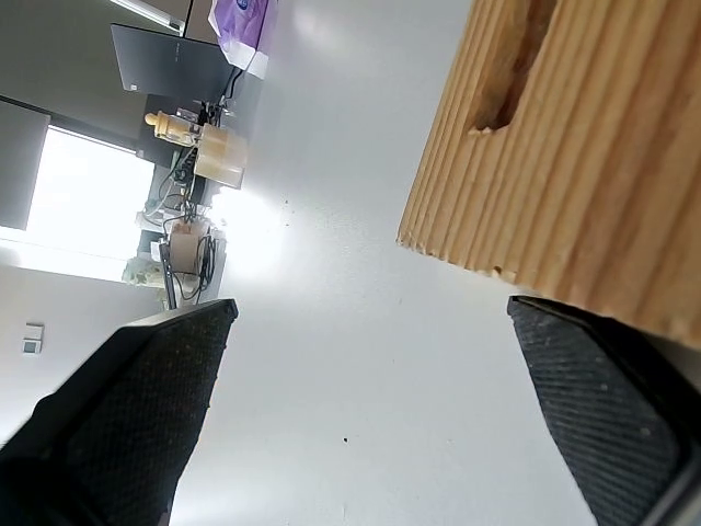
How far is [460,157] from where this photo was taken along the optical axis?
10.3cm

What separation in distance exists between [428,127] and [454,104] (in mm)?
33

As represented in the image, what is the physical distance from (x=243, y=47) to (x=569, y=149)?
67.1 cm

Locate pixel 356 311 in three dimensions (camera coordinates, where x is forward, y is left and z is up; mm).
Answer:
(164, 2, -13)

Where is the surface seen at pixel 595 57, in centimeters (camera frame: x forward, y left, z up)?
(6.6, -4.7, 4.6)

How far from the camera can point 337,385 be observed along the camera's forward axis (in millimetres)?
166

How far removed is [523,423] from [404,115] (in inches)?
5.53

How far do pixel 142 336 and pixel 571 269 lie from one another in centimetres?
8.5

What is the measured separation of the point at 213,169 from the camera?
72.3 cm

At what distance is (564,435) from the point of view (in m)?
0.072

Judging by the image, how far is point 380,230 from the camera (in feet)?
0.524

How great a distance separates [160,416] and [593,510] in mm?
91

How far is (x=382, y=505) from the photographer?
12.4 cm

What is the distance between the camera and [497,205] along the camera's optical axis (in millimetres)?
85

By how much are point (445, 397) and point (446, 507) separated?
0.032m

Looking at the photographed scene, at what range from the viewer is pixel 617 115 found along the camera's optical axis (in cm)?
6.0

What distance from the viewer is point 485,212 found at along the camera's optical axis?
8.8cm

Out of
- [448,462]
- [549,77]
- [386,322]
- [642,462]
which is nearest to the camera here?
[642,462]

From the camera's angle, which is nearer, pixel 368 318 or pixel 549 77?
pixel 549 77

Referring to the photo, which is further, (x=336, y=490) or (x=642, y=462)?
(x=336, y=490)

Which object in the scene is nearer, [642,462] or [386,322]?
[642,462]

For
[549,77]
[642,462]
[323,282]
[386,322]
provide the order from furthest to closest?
[323,282] → [386,322] → [549,77] → [642,462]

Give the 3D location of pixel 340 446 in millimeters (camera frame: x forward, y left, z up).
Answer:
(154, 10, -75)
